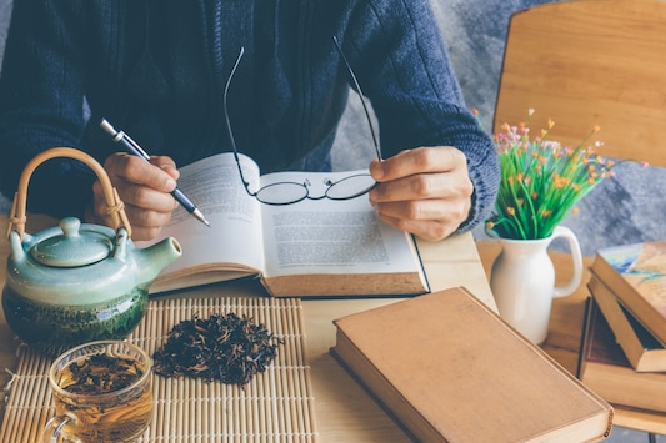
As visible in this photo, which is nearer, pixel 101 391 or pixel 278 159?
pixel 101 391

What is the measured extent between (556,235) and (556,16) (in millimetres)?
483

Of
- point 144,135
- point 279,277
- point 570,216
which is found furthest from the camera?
point 570,216

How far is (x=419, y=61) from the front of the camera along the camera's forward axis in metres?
1.44

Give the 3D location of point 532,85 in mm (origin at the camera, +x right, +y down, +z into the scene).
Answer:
(411, -280, 1656)

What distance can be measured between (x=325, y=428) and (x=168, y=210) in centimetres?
41

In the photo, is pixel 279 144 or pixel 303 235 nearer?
pixel 303 235

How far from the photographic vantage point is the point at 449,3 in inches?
74.6

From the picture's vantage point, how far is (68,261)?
2.84 feet

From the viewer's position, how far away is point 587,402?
2.71ft

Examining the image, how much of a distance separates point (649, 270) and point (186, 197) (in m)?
0.77

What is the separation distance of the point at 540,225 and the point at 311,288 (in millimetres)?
451

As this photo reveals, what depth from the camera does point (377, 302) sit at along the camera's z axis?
3.52ft

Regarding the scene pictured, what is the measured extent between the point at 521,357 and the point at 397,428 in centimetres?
16

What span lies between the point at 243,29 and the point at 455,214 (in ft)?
1.86

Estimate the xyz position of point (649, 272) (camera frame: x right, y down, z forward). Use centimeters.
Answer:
(52, 8, 133)

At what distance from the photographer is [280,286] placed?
106 cm

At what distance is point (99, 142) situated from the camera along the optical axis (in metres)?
1.57

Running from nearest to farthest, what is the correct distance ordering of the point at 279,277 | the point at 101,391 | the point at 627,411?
the point at 101,391
the point at 279,277
the point at 627,411

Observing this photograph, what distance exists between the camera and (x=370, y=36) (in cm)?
147

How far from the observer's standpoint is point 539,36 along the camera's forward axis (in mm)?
1620

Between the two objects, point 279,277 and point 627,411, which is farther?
point 627,411

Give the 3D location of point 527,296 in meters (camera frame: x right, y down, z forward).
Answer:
(0.33, 0.13, 1.34)
